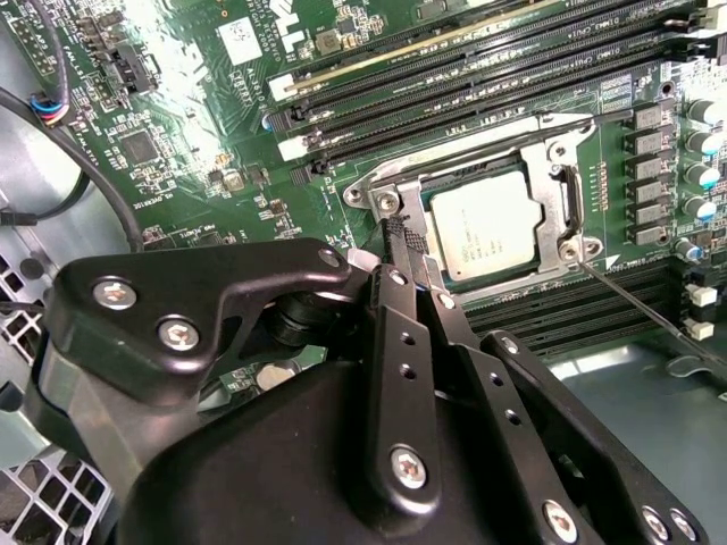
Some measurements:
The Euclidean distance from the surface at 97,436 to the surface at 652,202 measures 8.1 inches.
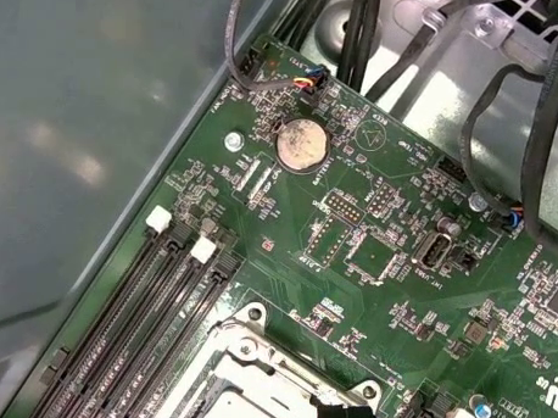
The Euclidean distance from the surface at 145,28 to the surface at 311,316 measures 4.7 inches.
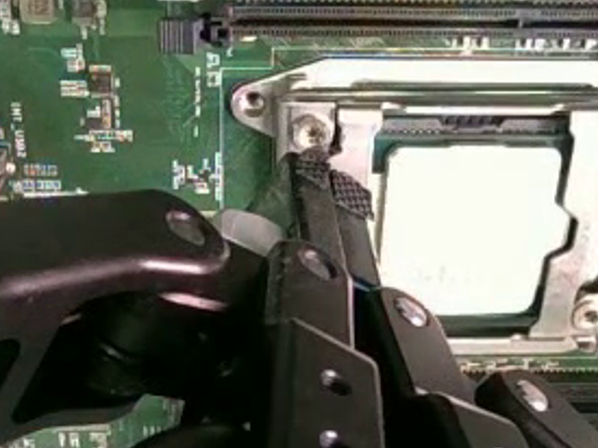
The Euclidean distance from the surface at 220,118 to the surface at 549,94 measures 2.8 inches.
